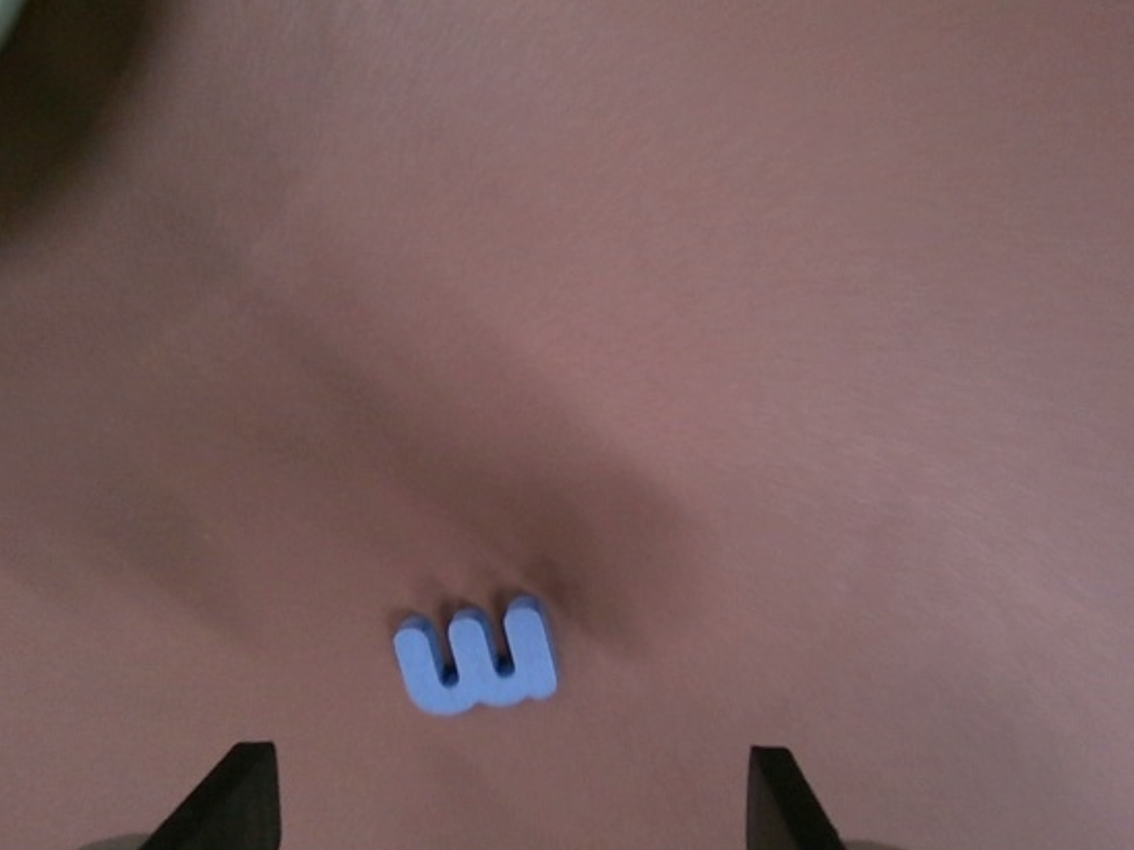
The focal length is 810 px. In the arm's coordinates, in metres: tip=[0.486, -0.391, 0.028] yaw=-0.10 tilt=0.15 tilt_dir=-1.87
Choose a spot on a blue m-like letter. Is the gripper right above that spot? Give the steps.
Blue m-like letter: pixel (485, 677)
Spot straight below the gripper: (526, 701)
Error right in the picture ≈ -0.009 m
Error up in the picture ≈ 0.010 m
Picture right, in the arm's axes = (cos(yaw), sin(yaw)) = (cos(-0.10), sin(-0.10)) = (0.995, -0.100)
Picture up, in the arm's axes = (-sin(yaw), cos(yaw)) = (0.100, 0.995)
Move = error right × picture right + error up × picture up = -0.009 × (0.995, -0.100) + 0.010 × (0.100, 0.995) = (-0.008, 0.011) m
New position = tip + move = (0.486, -0.391) + (-0.008, 0.011) = (0.478, -0.380) m
Distance to move = √((-0.008)² + 0.011²) = 0.014 m
Lined up (within 0.02 m)? 0.014 < 0.02, so yes
